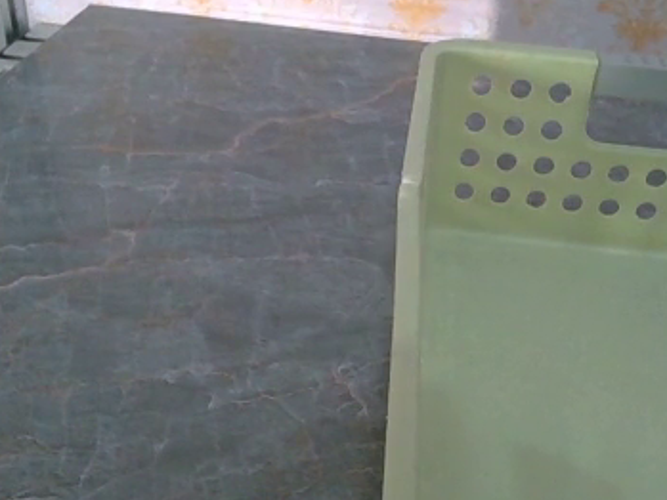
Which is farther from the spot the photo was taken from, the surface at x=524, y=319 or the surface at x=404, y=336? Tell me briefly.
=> I'd go with the surface at x=524, y=319.
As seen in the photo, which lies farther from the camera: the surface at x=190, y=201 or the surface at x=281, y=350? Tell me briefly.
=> The surface at x=190, y=201 lies farther out.
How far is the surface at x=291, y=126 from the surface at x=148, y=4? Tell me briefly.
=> About 18 cm apart.
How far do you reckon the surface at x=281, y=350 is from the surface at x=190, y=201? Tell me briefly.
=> That's roughly 10 cm.
